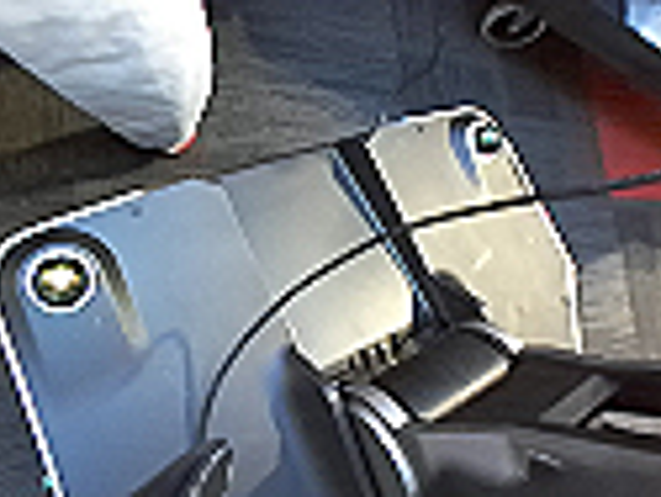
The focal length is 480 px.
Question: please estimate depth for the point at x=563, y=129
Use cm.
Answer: In this image, the depth of the point at x=563, y=129 is roughly 123.8 cm.

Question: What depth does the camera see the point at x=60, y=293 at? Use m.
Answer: The depth of the point at x=60, y=293 is 0.370 m.

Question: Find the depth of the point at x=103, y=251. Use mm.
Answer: The depth of the point at x=103, y=251 is 405 mm.

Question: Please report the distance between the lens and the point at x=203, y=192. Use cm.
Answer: Looking through the camera, the point at x=203, y=192 is about 46.9 cm away.

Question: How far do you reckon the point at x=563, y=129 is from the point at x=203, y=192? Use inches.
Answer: The vector from the point at x=563, y=129 to the point at x=203, y=192 has a length of 42.0 in.

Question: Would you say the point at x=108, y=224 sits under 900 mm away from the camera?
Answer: yes

